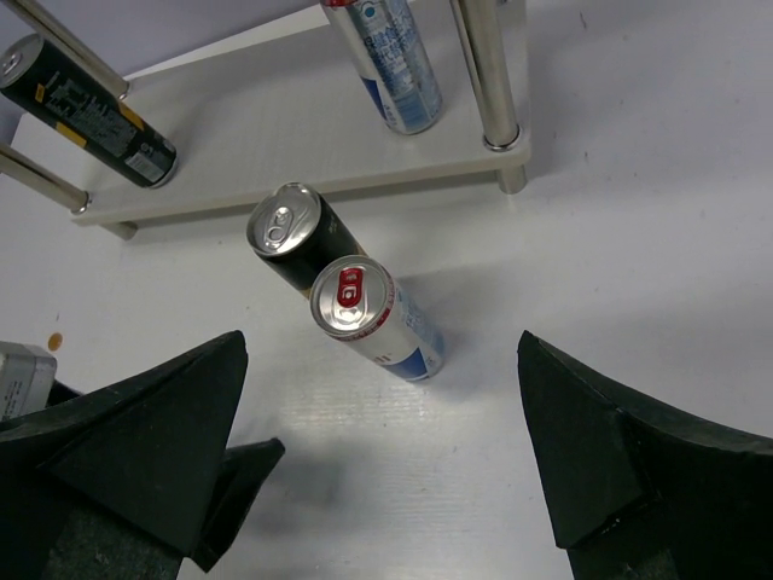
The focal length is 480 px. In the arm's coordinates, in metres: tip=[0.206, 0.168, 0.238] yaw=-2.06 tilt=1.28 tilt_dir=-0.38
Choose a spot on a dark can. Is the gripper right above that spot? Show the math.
Dark can: pixel (41, 79)
Spot straight below the gripper: (505, 425)
Gap right in the picture ≈ -0.304 m
Gap up in the picture ≈ 0.253 m
Picture right, in the arm's axes = (cos(yaw), sin(yaw)) = (cos(-2.06), sin(-2.06)) = (-0.470, -0.883)
Picture up, in the arm's axes = (-sin(yaw), cos(yaw)) = (0.883, -0.470)
Move = gap right × picture right + gap up × picture up = -0.304 × (-0.470, -0.883) + 0.253 × (0.883, -0.470) = (0.366, 0.150) m
Goal = tip + move = (0.206, 0.168) + (0.366, 0.150) = (0.572, 0.318) m
Distance to move = √(0.366² + 0.150²) = 0.396 m
Lined up (within 0.02 m)? 0.396 ≥ 0.02, so no
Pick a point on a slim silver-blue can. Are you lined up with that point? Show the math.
Slim silver-blue can: pixel (379, 30)
Spot straight below the gripper: (505, 425)
Gap right in the picture ≈ -0.033 m
Gap up in the picture ≈ 0.232 m
Picture right, in the arm's axes = (cos(yaw), sin(yaw)) = (cos(-2.06), sin(-2.06)) = (-0.470, -0.883)
Picture up, in the arm's axes = (-sin(yaw), cos(yaw)) = (0.883, -0.470)
Move = gap right × picture right + gap up × picture up = -0.033 × (-0.470, -0.883) + 0.232 × (0.883, -0.470) = (0.220, -0.080) m
Goal = tip + move = (0.206, 0.168) + (0.220, -0.080) = (0.426, 0.088) m
Distance to move = √(0.220² + (-0.080)²) = 0.234 m
Lined up (within 0.02 m)? 0.234 ≥ 0.02, so no
